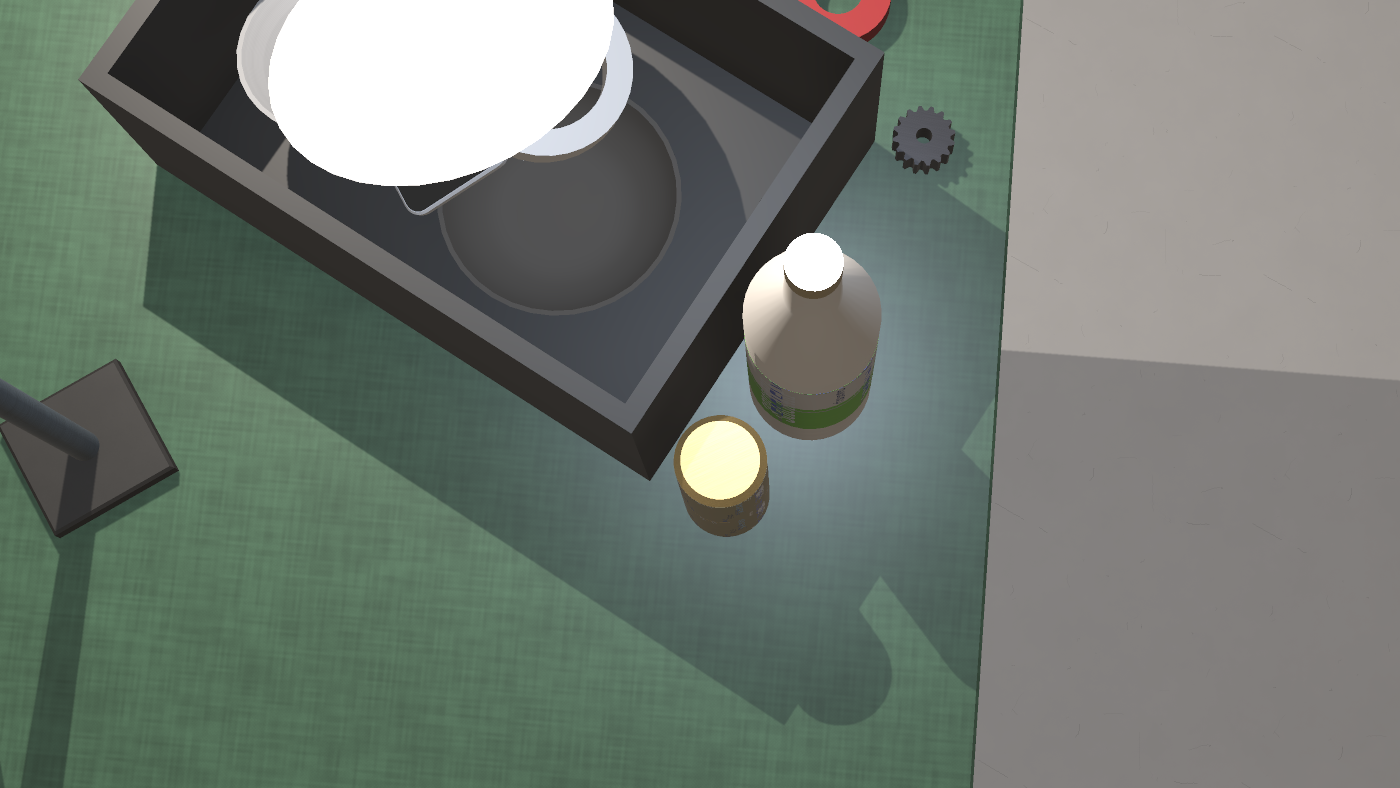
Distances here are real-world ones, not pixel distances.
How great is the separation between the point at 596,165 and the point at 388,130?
0.176 meters

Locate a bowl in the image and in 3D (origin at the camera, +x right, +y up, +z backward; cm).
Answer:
(570, 219), at (-8.2, 11.0, -148.9)

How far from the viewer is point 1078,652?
2.331 meters

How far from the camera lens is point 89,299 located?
4.917 feet

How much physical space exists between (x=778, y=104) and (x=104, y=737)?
0.576m

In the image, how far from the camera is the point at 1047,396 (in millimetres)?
2381

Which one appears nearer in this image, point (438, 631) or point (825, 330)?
point (825, 330)

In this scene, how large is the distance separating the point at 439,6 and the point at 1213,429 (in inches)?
47.32

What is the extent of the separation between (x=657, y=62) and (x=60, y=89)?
1.272 ft

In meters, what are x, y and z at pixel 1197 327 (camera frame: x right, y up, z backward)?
(0.504, 0.067, -2.388)

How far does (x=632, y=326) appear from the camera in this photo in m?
1.478

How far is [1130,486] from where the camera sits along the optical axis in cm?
236.0

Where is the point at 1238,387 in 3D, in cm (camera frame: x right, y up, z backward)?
(54.3, 0.7, -237.5)

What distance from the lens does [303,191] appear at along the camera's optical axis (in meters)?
1.504

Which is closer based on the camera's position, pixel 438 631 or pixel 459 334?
pixel 459 334

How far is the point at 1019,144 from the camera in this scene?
2432 mm

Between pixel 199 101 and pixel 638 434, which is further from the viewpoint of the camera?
pixel 199 101

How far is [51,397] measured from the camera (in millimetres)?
1472

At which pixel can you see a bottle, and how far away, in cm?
(811, 338), 124.7 cm
